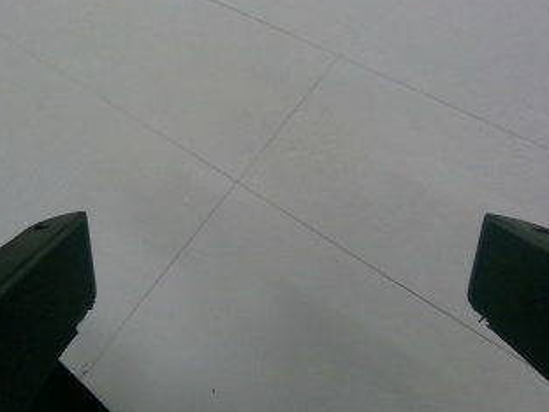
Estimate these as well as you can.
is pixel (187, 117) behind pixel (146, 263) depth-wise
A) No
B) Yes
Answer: B) Yes
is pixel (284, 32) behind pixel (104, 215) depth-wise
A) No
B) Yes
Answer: B) Yes
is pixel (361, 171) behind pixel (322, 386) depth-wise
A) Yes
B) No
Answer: A) Yes
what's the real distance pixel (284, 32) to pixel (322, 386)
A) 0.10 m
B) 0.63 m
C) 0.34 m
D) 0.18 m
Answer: D) 0.18 m
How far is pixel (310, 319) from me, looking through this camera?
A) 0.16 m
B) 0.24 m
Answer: A) 0.16 m
